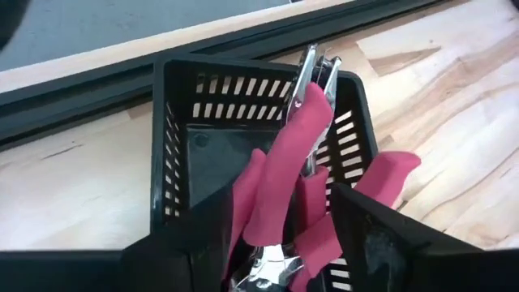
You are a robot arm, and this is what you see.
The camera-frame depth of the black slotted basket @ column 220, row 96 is 15.2 centimeters.
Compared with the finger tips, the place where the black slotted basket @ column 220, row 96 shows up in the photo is higher.
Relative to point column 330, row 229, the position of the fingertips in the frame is higher.
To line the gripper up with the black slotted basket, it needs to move 3.4 centimeters left.
